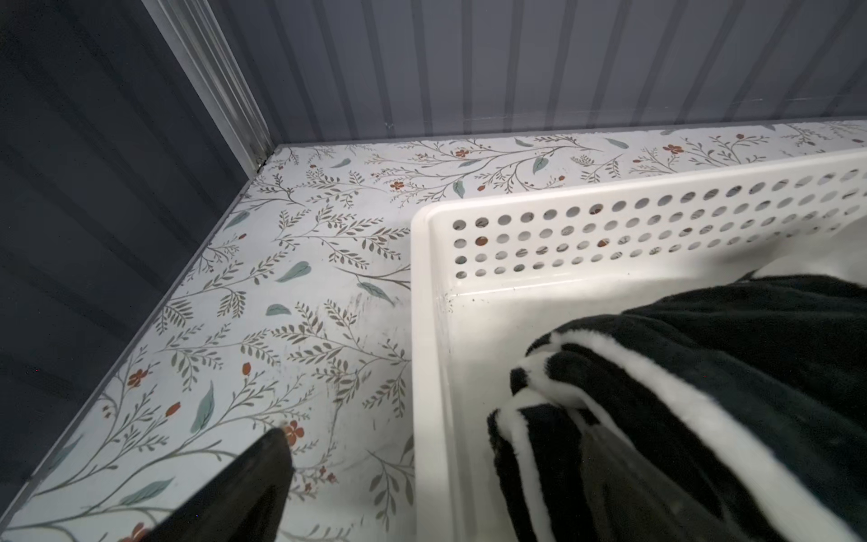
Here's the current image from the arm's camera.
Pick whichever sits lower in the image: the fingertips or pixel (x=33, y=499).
pixel (x=33, y=499)
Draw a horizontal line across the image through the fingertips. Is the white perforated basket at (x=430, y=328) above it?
yes
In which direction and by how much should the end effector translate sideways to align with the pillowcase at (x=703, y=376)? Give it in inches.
3.5 inches right
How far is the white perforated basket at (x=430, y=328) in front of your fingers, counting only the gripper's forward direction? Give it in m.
roughly 0.054 metres
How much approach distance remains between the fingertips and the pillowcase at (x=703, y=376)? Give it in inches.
roughly 0.4 inches
